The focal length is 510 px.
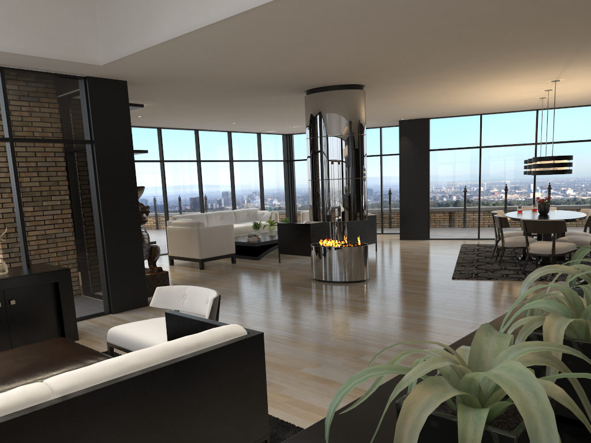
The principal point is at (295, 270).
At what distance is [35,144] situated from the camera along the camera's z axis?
213 inches

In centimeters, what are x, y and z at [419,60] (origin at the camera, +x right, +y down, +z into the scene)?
(137, -231, 560)

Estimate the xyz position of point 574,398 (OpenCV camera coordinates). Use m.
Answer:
(0.47, 0.22, 0.86)

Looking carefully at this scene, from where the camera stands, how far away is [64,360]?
123 inches

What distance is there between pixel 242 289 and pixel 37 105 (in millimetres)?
3369

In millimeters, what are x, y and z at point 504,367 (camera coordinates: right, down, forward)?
(237, 110, 578)

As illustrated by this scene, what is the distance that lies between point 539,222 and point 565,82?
2198 mm

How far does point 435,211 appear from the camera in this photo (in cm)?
1173

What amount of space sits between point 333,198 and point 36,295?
3981 mm

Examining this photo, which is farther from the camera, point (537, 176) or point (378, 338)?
point (537, 176)

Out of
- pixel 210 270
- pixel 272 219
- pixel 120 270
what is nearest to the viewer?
pixel 120 270

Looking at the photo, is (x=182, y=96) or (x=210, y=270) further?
(x=210, y=270)

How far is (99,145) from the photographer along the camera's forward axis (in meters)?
5.83

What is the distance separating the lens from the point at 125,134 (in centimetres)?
605

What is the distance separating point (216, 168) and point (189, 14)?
808cm

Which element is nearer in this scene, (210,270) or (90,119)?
(90,119)

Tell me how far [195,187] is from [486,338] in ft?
38.0

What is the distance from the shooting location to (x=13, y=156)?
5222 mm

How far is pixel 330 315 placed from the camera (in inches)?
222

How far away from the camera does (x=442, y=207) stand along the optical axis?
11.7m

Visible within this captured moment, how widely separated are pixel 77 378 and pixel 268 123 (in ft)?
32.0

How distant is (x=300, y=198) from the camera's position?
14.1 meters

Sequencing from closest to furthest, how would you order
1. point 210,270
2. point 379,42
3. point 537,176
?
point 379,42, point 210,270, point 537,176
